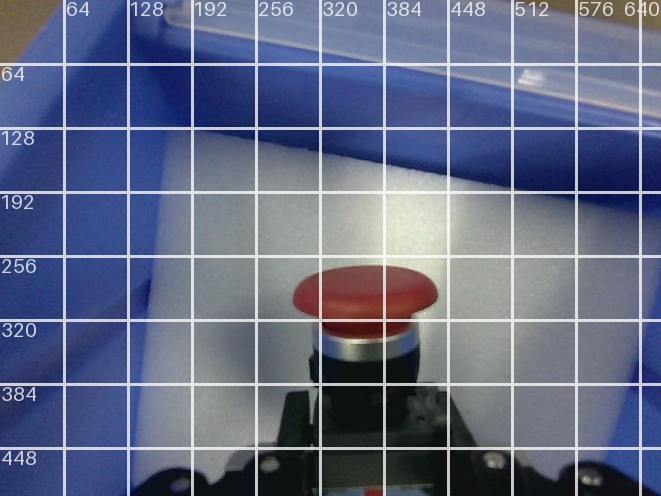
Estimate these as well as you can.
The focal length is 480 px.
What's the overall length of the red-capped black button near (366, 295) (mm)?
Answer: Estimated 40 millimetres.
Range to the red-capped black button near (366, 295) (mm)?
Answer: Maybe 131 millimetres.
